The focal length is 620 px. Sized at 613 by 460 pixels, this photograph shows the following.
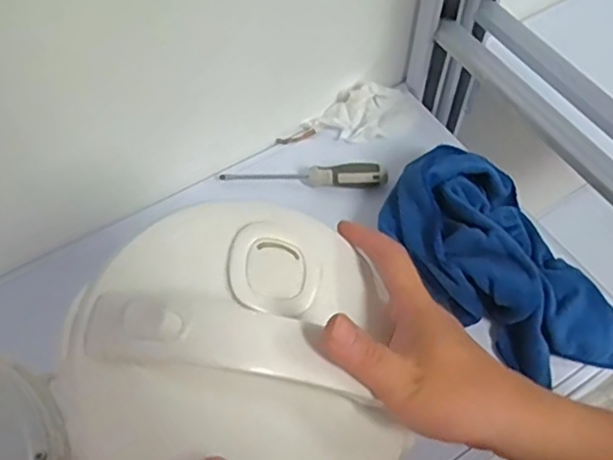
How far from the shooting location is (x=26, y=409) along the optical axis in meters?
0.38

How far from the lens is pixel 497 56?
704 millimetres

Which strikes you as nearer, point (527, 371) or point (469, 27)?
point (527, 371)

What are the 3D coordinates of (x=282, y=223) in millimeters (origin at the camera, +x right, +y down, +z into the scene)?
(-15, -4, 395)

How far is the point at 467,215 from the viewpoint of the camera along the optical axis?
0.60 meters

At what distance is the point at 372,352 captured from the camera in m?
0.33

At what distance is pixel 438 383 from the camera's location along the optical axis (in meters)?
0.33

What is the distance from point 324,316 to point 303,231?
0.06 meters

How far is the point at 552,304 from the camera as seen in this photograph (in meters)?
0.58

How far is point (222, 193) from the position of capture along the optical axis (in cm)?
70.9

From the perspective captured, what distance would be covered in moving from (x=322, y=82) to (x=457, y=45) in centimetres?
16.1

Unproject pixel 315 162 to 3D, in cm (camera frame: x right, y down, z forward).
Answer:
(1.1, -8.0, 73.4)

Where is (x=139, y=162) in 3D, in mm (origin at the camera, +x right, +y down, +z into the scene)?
(-193, -78, 719)

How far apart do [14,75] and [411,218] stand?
1.446ft

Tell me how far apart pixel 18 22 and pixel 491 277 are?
1.747ft

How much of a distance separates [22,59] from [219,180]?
9.46 inches

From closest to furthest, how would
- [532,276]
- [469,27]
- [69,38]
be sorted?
[532,276]
[69,38]
[469,27]

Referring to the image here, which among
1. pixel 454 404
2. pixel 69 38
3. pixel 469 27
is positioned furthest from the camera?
pixel 469 27

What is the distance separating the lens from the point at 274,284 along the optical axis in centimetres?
37.1

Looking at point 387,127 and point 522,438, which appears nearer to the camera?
point 522,438

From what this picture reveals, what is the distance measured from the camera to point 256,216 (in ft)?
1.29

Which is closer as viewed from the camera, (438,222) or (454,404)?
(454,404)
